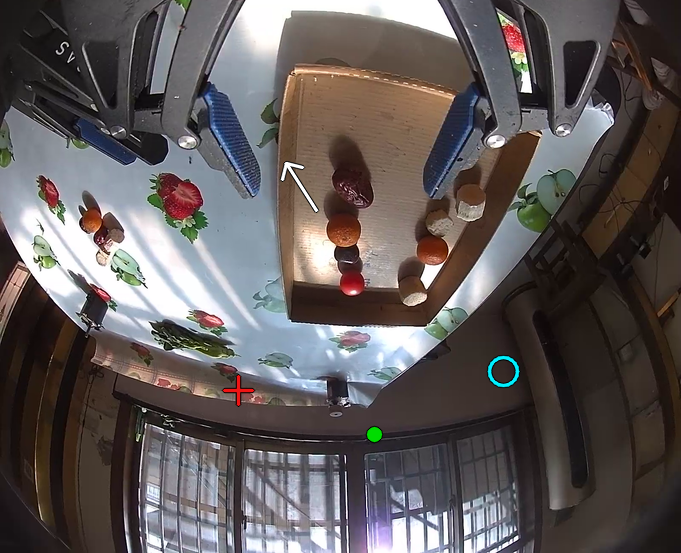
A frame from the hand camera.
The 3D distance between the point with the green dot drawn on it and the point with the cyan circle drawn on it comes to 1.1 metres.
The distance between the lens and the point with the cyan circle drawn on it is 1.5 metres.
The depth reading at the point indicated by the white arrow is 0.2 metres.
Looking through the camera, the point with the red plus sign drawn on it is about 0.6 metres away.
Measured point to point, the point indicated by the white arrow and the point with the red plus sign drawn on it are 0.6 metres apart.
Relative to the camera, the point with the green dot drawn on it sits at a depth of 1.1 metres.
